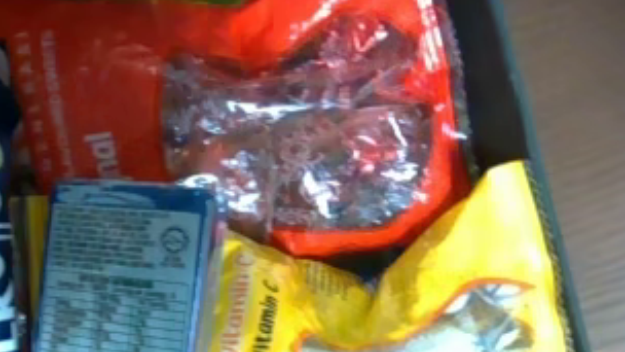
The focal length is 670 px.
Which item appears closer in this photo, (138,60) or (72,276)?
(72,276)

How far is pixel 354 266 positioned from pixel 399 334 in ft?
0.105

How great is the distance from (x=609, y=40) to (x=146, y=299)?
0.859 feet

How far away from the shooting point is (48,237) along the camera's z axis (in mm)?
141

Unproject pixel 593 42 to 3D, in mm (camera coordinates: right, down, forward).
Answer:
(117, -56, 322)

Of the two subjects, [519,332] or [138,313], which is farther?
[519,332]

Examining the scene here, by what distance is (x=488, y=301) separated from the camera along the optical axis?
0.186 meters

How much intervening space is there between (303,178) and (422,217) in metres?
0.036

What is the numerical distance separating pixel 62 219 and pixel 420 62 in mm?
108

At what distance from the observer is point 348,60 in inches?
7.42

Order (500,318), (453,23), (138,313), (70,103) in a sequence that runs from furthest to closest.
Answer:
(453,23)
(500,318)
(70,103)
(138,313)

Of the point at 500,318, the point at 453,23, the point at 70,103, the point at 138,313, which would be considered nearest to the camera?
the point at 138,313

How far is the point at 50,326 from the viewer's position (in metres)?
0.137

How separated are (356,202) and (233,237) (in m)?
0.042

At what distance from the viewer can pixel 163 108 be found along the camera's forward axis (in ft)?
0.539

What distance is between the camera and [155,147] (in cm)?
16.3

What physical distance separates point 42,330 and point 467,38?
0.141 meters

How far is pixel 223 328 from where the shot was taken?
0.494ft

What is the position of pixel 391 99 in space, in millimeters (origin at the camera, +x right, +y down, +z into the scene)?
(20, -20, 195)

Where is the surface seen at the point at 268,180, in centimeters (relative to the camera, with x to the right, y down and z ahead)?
(-1.3, 0.1, 18.8)

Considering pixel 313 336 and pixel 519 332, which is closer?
pixel 313 336

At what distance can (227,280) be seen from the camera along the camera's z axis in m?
0.159

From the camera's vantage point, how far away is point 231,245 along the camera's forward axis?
0.552 feet
